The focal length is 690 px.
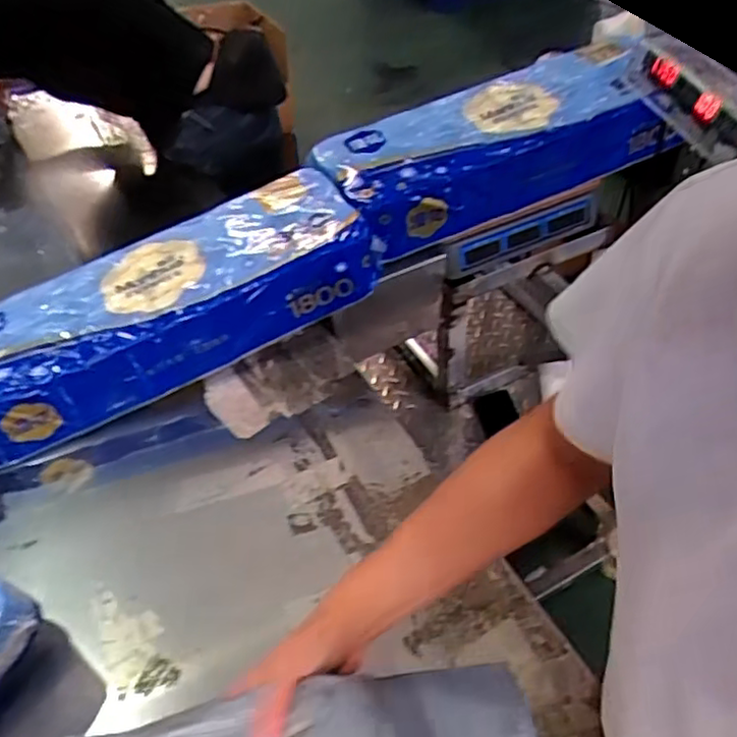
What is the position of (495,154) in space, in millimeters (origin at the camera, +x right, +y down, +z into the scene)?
(193, -327, 1049)

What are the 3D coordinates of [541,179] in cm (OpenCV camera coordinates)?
(27.9, -30.5, 111.3)

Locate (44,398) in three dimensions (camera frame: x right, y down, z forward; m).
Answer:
(-0.415, 0.038, 0.880)

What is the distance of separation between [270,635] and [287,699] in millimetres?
323

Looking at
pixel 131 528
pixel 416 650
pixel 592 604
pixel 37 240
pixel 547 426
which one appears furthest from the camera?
pixel 592 604

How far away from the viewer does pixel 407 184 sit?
102.3cm

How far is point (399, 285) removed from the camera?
1.108 m

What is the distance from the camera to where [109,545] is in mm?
832

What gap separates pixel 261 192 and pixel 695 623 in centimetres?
88.3

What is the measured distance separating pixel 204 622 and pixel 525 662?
34.8cm

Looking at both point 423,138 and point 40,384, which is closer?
point 40,384

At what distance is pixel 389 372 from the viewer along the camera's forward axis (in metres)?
1.453

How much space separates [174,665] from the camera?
72.6 centimetres

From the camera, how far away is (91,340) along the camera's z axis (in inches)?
34.86

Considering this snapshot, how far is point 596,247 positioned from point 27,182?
1.276 meters

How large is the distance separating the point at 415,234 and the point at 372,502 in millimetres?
429

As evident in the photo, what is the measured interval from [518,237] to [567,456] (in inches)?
29.06

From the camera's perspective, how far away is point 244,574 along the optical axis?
2.607ft

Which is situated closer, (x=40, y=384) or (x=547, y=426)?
(x=547, y=426)

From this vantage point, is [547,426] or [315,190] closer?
[547,426]

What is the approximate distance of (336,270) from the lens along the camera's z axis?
958mm

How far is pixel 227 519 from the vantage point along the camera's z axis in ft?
2.780

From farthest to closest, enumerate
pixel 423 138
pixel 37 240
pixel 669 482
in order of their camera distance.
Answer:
pixel 37 240 → pixel 423 138 → pixel 669 482
